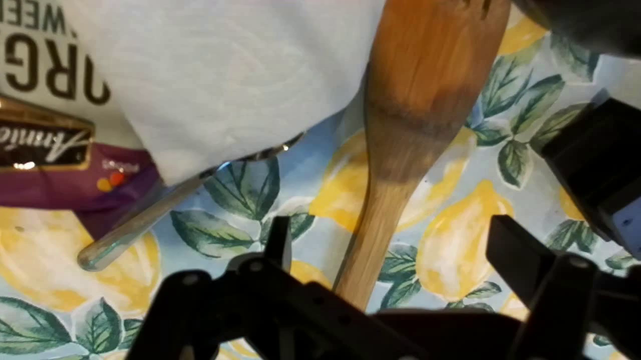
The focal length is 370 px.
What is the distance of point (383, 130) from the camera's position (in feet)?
0.563

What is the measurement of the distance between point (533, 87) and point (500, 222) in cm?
8.9

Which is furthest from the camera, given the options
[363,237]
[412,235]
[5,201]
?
[412,235]

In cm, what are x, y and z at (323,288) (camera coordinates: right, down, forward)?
(0.0, 2.8, 9.6)

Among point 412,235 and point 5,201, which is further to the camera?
point 412,235

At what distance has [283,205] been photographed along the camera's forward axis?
185 millimetres

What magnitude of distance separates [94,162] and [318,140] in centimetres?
9.8

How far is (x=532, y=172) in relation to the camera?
0.222 m

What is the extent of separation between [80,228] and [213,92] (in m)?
0.109

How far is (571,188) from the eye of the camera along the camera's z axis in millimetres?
220

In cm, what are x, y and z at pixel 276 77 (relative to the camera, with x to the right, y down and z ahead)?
(-1.4, -3.2, 11.0)

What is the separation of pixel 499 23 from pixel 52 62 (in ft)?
0.551

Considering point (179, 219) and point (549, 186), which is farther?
point (549, 186)

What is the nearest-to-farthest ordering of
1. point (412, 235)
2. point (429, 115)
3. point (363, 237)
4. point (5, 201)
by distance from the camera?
point (5, 201)
point (429, 115)
point (363, 237)
point (412, 235)

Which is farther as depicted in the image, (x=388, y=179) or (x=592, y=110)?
(x=592, y=110)

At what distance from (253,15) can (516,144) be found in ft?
0.556

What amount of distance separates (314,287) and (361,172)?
0.102 metres

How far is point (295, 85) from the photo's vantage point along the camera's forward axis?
11.5cm

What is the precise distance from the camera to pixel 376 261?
0.206 m

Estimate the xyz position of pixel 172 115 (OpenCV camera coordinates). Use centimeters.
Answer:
(-3.8, -1.7, 9.3)

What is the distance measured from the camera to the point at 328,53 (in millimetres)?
120

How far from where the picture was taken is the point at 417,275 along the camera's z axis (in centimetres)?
23.6

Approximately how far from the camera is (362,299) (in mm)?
214
